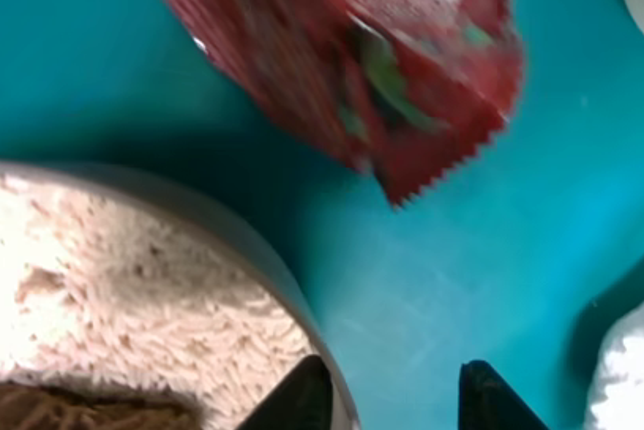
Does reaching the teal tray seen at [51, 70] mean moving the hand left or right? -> left
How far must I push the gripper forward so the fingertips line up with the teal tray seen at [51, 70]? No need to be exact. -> 4 centimeters
